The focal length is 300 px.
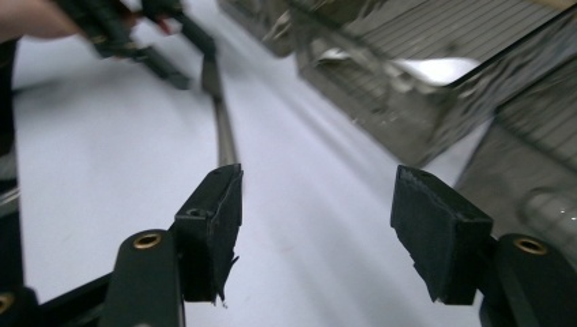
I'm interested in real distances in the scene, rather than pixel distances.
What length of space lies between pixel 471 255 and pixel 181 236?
68 mm

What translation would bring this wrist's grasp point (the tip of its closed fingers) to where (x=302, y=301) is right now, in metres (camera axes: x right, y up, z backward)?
(0.000, -0.074, -0.059)

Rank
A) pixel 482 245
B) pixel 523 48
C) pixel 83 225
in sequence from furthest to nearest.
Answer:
pixel 83 225
pixel 523 48
pixel 482 245

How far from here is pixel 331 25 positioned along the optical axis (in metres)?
0.194

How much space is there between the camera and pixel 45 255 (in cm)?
21.5

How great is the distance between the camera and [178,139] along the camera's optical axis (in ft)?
0.858

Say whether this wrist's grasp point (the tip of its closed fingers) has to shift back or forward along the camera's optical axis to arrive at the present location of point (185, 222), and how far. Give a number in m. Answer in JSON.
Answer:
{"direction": "back", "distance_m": 0.044}

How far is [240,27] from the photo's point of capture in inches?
13.88

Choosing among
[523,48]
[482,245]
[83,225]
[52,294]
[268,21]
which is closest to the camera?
[482,245]

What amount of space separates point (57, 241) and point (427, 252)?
0.256 m

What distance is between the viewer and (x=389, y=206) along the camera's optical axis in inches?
7.72

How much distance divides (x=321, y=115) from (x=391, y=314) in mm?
155

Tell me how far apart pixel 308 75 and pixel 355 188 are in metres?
0.117

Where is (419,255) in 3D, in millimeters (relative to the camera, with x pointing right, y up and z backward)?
(37, -26, -84)

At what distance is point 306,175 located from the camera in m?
0.220

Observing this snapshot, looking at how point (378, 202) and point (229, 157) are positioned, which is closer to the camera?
point (378, 202)

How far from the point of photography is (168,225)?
0.213 m

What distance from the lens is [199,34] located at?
0.245m

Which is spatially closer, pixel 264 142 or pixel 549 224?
pixel 549 224

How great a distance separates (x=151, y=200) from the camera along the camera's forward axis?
228mm

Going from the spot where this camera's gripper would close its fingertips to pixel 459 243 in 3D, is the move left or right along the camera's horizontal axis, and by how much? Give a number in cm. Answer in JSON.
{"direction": "right", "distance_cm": 3.1}

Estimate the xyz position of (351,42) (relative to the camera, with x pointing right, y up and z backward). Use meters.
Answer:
(0.039, 0.074, -0.182)

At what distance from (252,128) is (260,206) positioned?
0.076m

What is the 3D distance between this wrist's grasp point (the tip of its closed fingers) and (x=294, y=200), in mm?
99

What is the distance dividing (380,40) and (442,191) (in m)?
0.260

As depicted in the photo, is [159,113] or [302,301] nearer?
[302,301]

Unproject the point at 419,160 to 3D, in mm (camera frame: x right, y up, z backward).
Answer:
(89, 2, -199)
